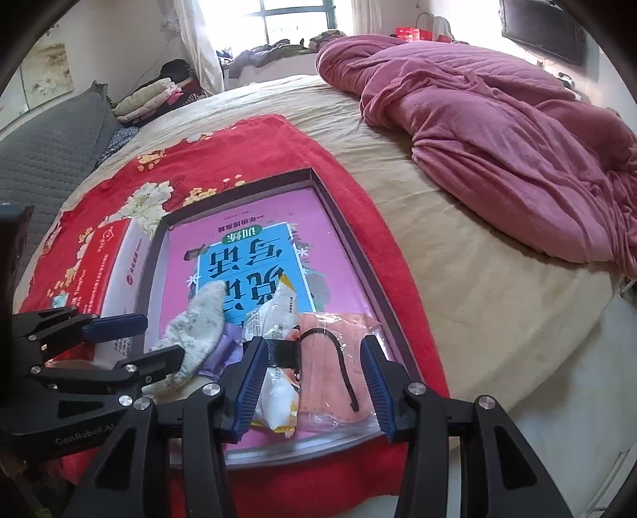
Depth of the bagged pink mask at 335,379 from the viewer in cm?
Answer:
It's 15.4cm away.
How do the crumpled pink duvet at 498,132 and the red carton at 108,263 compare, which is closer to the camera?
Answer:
Looks like the red carton.
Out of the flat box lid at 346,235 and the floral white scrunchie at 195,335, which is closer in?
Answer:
The floral white scrunchie is the nearer one.
